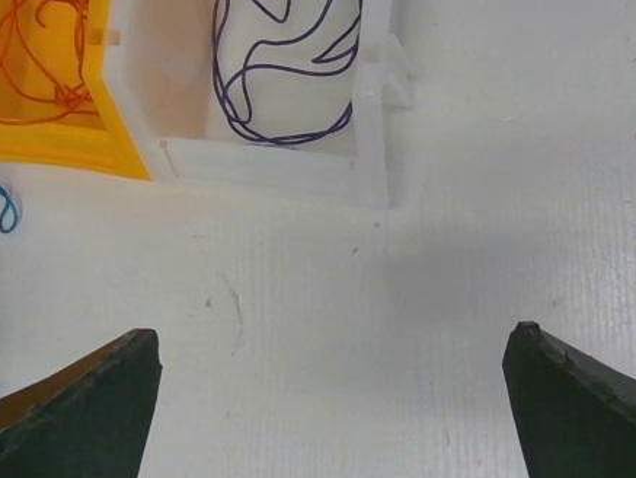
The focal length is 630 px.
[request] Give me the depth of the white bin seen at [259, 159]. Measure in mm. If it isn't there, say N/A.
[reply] 288
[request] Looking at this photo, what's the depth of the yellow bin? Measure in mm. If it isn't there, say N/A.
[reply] 321
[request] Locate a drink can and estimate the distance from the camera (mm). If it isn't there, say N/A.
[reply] N/A
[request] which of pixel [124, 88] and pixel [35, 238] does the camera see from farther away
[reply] pixel [35, 238]
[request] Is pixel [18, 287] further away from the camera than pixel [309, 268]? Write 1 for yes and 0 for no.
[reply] 1
